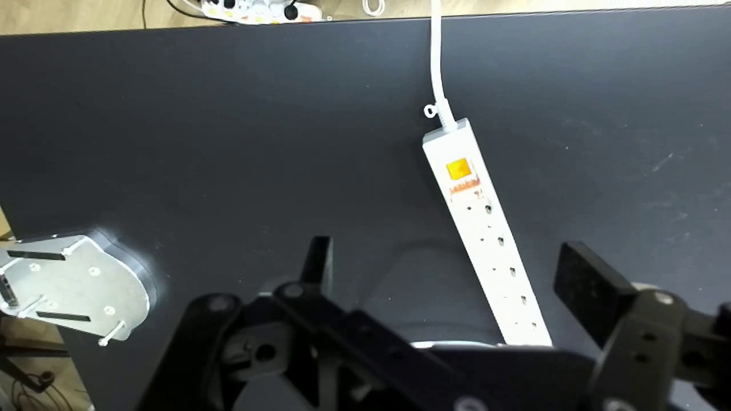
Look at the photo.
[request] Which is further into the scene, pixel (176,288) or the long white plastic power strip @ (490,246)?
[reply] pixel (176,288)
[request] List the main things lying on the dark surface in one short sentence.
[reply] A white power strip with its cable and a silvery plate with slots lie on the dark surface.
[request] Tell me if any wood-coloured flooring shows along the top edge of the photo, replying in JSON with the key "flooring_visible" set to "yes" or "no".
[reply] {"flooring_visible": "yes"}
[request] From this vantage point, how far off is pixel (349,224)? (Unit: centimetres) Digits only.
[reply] 52.1
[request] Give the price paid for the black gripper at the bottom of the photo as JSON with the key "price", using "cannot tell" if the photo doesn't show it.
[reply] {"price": "cannot tell"}
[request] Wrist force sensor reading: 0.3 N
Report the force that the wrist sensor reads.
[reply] 0.3 N
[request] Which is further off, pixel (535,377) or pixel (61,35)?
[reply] pixel (61,35)
